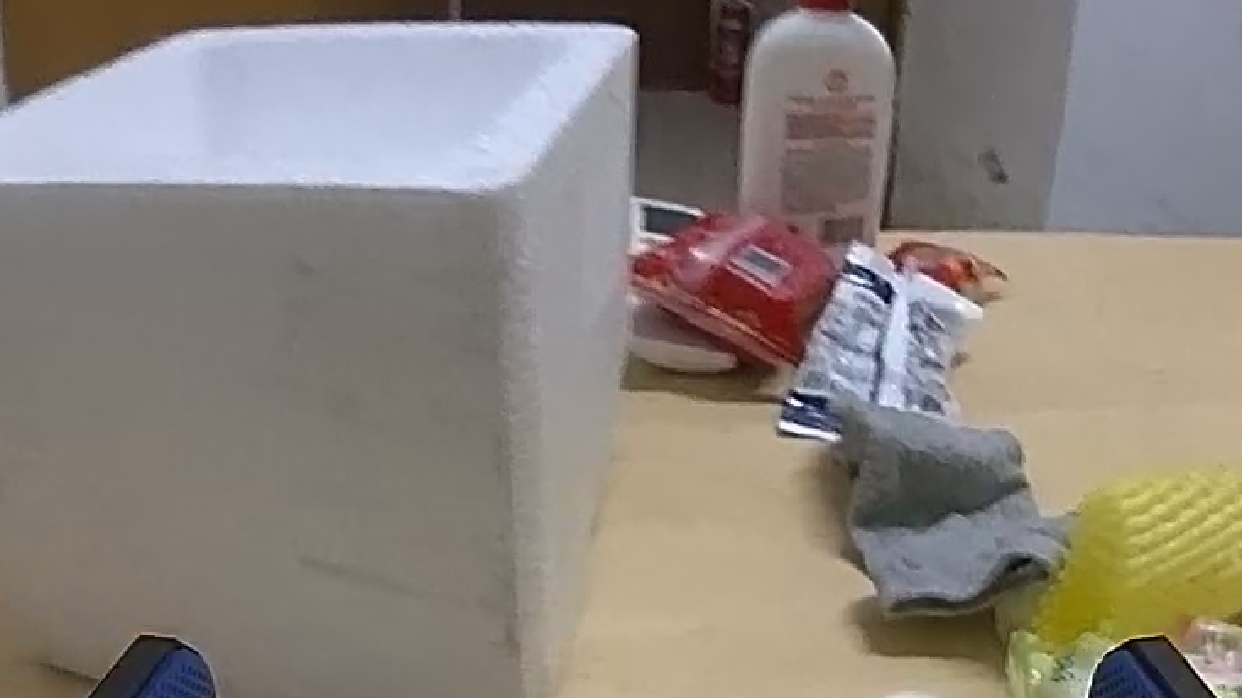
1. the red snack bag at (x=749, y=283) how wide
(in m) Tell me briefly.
Around 0.074m, I'd say.
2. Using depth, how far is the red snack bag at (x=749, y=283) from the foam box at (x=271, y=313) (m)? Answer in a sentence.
I get 0.263m.
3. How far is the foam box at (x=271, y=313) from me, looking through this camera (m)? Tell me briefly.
Around 0.206m.
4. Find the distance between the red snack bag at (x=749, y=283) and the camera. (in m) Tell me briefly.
0.439m, roughly.
